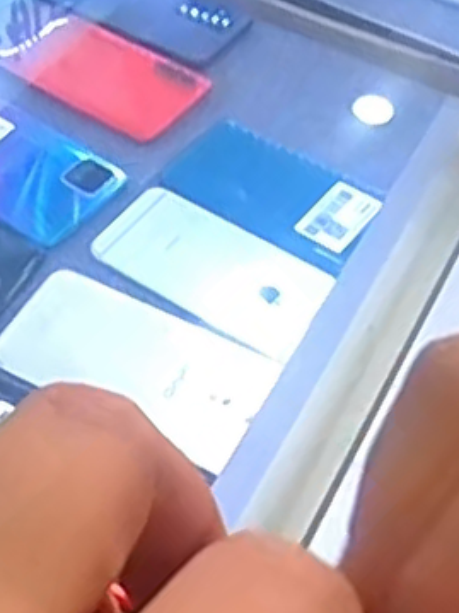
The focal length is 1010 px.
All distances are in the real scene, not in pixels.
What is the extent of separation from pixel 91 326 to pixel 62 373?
1.23 inches

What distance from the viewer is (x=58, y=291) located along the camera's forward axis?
0.53m

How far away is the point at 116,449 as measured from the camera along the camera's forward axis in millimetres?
102

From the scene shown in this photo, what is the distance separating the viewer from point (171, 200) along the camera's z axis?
1.901 ft

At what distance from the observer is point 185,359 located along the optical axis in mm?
504

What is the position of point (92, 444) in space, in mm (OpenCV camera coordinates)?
(-14, 14, 99)

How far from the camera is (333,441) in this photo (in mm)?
181

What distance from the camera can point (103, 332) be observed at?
513 millimetres

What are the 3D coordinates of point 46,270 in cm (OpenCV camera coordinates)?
(-10.0, -2.0, 54.4)

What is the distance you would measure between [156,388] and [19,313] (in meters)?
0.09

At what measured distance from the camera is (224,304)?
540 millimetres

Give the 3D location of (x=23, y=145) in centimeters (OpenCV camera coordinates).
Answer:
(-12.5, -9.7, 59.9)

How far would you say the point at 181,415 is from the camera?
1.596 ft

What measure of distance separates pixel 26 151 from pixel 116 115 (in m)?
0.07

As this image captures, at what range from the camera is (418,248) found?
215 mm
